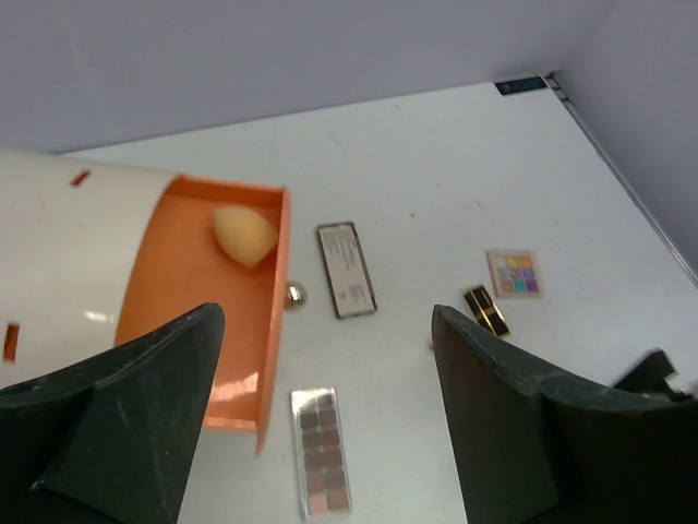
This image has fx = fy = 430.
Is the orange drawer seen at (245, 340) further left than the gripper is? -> Yes
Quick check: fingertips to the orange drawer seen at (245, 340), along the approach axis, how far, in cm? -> 7.5 cm
